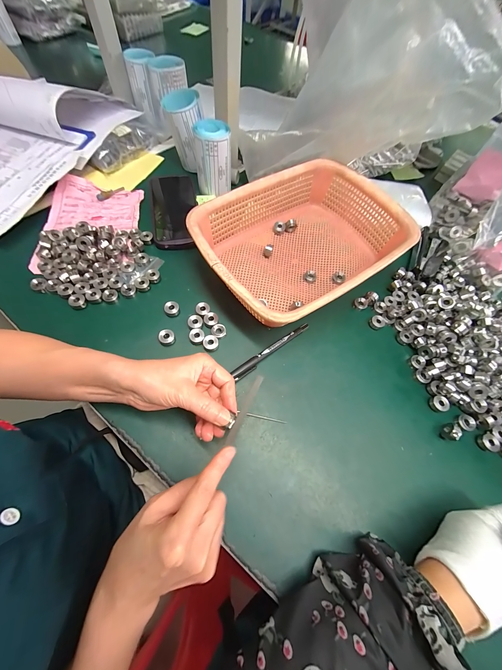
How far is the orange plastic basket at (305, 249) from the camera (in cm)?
35.6
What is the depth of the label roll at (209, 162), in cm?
41.2
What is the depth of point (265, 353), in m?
0.311
